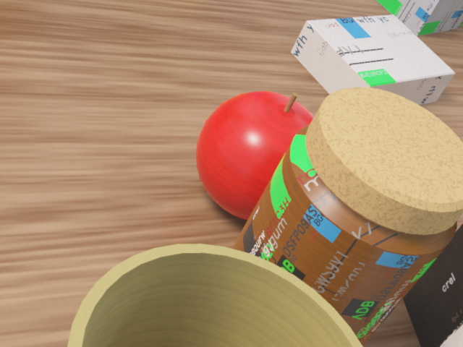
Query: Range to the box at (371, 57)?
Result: The z-distance from the camera to the box at (371, 57) is 499 mm.
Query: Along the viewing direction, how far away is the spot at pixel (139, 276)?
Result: From the lens, the spot at pixel (139, 276) is about 192 mm away.
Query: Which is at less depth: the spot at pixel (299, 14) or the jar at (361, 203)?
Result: The spot at pixel (299, 14) and the jar at (361, 203) differ in depth, and the closer of them is the jar at (361, 203).
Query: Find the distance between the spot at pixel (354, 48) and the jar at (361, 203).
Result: Measured point to point, the spot at pixel (354, 48) and the jar at (361, 203) are 275 mm apart.
